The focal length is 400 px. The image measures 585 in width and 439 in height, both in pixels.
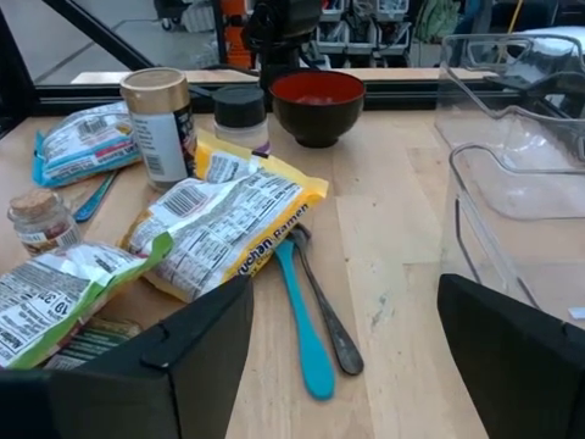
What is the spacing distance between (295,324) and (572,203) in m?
0.302

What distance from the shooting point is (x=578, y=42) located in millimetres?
470

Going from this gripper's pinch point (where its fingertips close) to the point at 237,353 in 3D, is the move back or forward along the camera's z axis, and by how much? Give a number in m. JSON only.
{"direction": "back", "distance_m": 0.018}

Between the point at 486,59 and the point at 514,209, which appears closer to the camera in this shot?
the point at 514,209

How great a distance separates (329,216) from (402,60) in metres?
1.996

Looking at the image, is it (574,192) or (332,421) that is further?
(574,192)

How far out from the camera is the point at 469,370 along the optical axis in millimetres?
88

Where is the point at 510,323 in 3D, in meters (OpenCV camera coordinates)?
(0.041, 0.020, 0.073)

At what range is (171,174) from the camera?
397mm

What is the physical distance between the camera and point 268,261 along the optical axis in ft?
1.087

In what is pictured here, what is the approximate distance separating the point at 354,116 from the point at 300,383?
30.4 cm

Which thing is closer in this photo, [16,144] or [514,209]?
[514,209]

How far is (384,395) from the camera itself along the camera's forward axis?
0.784ft

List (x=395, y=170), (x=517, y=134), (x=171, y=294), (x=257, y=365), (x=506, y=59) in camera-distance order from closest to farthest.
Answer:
(x=257, y=365) < (x=171, y=294) < (x=517, y=134) < (x=395, y=170) < (x=506, y=59)

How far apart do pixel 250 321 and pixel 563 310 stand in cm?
28.4

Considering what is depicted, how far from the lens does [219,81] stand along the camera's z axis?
0.646m

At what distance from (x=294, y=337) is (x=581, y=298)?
22.4cm

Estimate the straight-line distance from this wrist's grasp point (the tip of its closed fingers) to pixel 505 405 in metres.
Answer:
0.047

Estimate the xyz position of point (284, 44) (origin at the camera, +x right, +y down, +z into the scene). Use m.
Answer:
(-0.010, -0.226, 0.509)

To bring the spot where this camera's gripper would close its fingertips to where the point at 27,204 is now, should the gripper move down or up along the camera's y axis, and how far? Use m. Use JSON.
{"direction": "up", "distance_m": 0.031}

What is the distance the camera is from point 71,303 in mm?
211

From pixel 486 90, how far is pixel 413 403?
50.2cm

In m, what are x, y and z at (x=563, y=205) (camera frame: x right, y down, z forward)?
(0.264, -0.014, 0.372)

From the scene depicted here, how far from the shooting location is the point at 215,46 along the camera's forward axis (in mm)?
2591

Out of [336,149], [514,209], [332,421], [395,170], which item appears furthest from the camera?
[336,149]

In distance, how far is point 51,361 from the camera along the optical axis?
216 millimetres

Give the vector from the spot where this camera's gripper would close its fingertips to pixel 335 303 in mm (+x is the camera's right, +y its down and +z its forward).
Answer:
(18, 44, 189)
